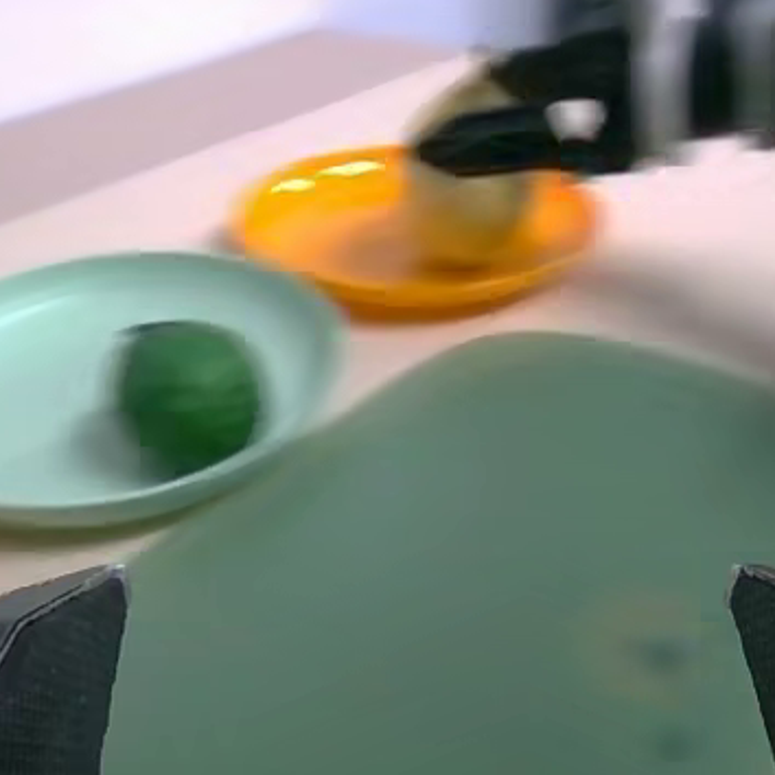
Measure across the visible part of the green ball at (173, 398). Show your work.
Actual size ≈ 5.2 cm
Endpoints: (119, 398), (261, 398)
Apparent size = 261 - 119 = 142 px
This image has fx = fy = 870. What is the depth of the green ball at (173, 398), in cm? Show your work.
Depth = focal length * actual size / apparent size = 870 * 5.2 / 142 = 31.9 cm
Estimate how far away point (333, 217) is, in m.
0.501
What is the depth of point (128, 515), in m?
0.297
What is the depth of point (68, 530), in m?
0.302
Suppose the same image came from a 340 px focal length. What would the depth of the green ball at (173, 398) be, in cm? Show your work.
Depth = focal length * actual size / apparent size = 340 * 5.2 / 142 = 12.5 cm
